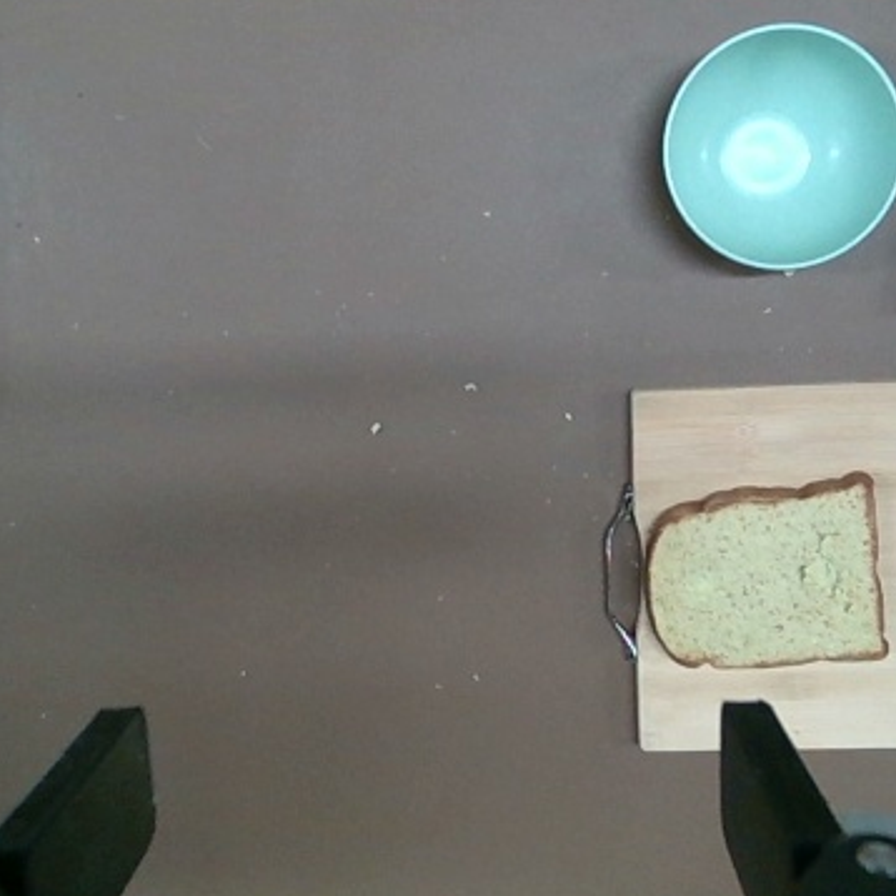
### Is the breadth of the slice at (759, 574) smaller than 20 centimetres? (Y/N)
Y

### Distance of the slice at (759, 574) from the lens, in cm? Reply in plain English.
That's 58.7 centimetres.

